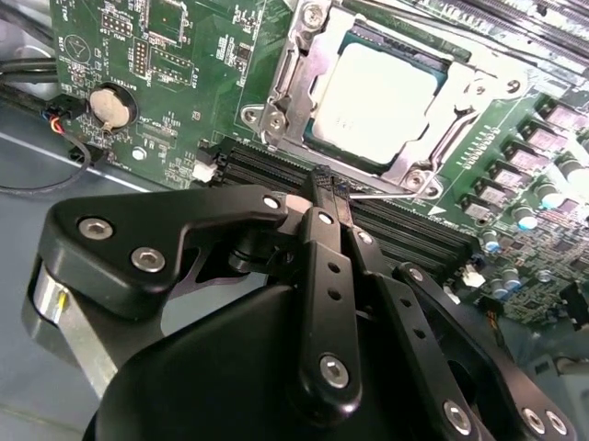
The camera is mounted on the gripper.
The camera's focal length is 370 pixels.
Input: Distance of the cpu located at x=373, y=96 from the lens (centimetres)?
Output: The cpu located at x=373, y=96 sits about 15 centimetres away.
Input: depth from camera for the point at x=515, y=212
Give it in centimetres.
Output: It's about 17 centimetres away.
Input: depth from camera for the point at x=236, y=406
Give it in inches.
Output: It's roughly 2 inches from the lens.
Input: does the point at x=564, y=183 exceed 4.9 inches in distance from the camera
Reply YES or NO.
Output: YES
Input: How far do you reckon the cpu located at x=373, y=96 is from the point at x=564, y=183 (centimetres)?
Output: About 10 centimetres apart.
